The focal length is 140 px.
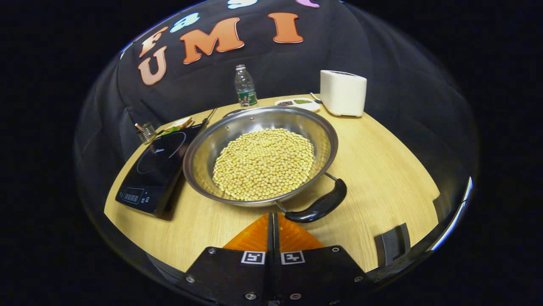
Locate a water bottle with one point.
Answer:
[245, 86]

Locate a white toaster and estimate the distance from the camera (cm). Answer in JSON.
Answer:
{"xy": [342, 92], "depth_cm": 31.0}

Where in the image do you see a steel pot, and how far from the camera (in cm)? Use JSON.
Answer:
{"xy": [261, 157], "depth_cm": 24.0}

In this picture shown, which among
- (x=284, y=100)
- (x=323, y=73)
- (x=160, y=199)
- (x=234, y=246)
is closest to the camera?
(x=234, y=246)

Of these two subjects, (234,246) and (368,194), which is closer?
(234,246)

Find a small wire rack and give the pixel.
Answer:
[146, 132]

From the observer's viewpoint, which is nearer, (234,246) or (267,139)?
(234,246)

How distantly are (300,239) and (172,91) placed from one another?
35.92 inches

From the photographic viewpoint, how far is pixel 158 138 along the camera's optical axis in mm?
362

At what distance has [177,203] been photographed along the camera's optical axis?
0.632 ft

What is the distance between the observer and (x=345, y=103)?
33.0 centimetres

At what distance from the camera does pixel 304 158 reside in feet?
0.727

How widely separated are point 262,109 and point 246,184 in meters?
0.191

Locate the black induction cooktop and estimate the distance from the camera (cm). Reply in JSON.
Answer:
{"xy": [157, 172], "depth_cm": 21.3}

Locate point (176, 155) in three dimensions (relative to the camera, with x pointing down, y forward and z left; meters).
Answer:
(-0.003, 0.252, 0.216)

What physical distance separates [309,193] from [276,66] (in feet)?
2.303

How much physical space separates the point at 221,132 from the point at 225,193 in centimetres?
15.0

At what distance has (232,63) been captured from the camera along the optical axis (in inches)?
20.77

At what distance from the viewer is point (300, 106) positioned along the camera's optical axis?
439mm

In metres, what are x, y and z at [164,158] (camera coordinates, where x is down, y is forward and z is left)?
(0.006, 0.250, 0.259)

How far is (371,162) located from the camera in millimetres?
208

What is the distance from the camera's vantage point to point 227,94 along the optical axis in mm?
649
